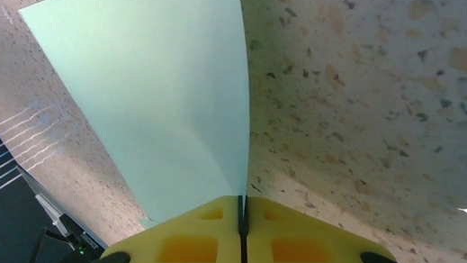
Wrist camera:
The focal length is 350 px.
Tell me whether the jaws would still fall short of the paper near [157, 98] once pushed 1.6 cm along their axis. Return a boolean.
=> true
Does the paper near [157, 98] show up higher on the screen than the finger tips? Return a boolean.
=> true
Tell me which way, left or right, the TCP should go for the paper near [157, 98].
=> left
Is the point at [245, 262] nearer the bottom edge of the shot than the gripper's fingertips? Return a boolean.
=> true
